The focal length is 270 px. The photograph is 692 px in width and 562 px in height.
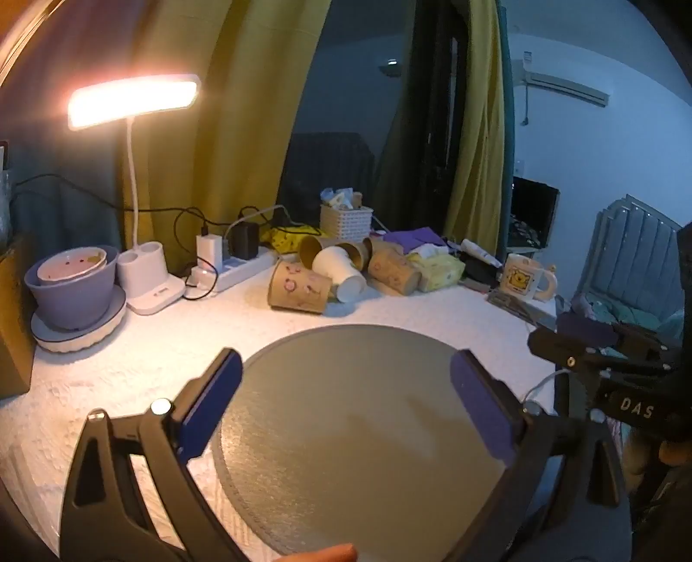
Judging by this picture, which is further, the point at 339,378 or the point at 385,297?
the point at 385,297

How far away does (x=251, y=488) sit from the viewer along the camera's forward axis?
138mm

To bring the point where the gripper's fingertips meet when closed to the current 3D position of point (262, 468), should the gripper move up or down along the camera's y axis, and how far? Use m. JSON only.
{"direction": "down", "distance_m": 0.109}

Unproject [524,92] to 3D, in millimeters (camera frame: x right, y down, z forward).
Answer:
(1503, -1553, 1391)

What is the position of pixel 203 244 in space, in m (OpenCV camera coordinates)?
(-0.235, -0.059, 0.401)

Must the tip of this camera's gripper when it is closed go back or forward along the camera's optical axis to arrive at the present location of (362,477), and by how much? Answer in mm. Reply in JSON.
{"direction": "forward", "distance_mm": 31}

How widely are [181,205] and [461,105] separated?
1.200 metres

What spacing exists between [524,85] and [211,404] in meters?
2.616

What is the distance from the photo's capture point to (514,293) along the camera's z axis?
51.8 cm

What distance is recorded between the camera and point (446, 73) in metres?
0.911

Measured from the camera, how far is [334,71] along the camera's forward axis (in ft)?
2.206

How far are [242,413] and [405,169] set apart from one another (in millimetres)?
1235

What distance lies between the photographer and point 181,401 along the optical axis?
0.068m

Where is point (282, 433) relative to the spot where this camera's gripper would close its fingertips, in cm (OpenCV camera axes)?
(-5.2, 9.6, 6.3)

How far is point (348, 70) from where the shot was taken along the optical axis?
0.722 meters

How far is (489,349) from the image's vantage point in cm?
34.1

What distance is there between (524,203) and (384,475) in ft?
6.506

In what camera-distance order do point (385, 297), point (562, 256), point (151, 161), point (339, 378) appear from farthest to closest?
point (562, 256), point (385, 297), point (151, 161), point (339, 378)

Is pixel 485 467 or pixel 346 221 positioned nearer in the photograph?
pixel 485 467

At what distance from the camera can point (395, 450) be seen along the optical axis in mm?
188

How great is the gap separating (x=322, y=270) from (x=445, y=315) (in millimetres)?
221

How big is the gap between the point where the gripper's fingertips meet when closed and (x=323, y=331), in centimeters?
21.8

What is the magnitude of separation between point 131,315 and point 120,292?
40 millimetres

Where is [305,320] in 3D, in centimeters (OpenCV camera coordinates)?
(-5.4, 5.8, 37.1)

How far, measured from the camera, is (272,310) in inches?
15.03

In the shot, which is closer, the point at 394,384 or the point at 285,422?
the point at 285,422

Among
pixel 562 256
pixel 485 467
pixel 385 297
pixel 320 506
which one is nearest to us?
pixel 320 506
